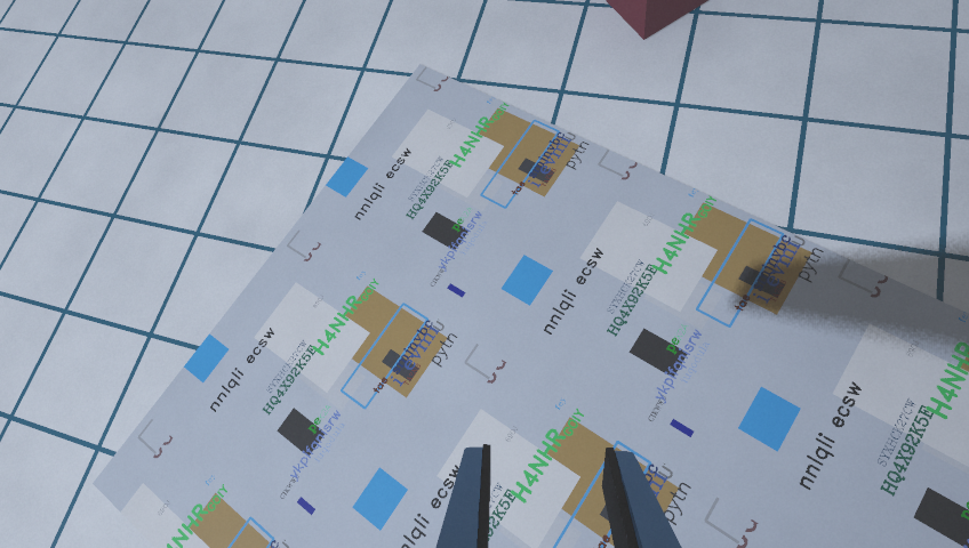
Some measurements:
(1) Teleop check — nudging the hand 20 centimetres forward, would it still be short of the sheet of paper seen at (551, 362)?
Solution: no
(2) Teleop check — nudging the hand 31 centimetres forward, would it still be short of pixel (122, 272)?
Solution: no
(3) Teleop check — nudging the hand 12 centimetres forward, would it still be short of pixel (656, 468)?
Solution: no
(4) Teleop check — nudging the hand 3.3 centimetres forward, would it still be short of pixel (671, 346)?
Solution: yes
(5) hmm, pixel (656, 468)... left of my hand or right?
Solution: right
